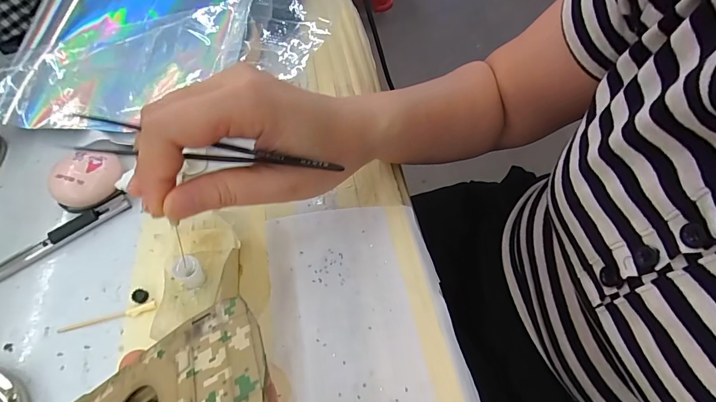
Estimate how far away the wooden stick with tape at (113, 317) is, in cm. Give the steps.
Edges: (59, 333), (156, 305)
Actual size ≈ 6.4 cm
Size in pixels = √((156 - 59)² + (333 - 305)²) = 101 px
Focal length ≈ 380 px
Depth = focal length · actual size / size in pixels = 380 · 6.4 / 101 = 24.1 cm
